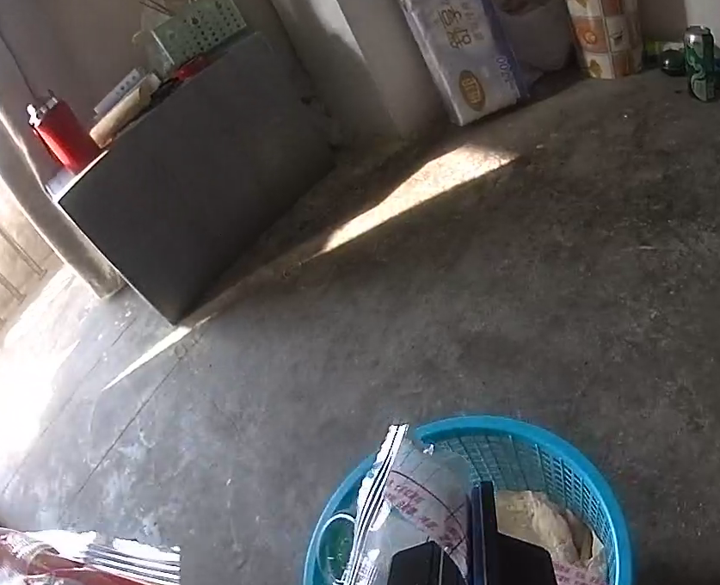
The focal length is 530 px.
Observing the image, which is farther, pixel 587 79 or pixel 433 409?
pixel 587 79

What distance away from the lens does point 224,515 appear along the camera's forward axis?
2.413 feet

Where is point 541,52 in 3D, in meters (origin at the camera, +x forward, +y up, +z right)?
(1.140, 0.597, 0.405)

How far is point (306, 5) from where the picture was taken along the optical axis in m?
1.12

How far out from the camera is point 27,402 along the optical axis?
1.39 metres

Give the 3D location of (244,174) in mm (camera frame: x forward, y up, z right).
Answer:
(1158, 268, -264)

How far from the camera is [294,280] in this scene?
104.4cm

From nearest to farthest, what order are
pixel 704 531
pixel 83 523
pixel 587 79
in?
pixel 704 531
pixel 83 523
pixel 587 79

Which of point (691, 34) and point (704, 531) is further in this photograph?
point (691, 34)

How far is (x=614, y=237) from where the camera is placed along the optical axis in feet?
2.46

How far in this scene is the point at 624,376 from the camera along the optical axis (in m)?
0.59

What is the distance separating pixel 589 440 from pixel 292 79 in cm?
99.8

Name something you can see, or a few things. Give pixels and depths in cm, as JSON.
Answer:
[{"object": "grey cabinet", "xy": [195, 212], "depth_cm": 111.4}, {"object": "tissue pack", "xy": [453, 23], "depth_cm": 103.0}]

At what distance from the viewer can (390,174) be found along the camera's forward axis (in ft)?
3.82

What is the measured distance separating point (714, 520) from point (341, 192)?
1.00 meters

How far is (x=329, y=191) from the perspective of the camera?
4.027 feet

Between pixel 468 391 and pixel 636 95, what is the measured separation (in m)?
0.80

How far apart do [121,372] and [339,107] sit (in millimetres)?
840
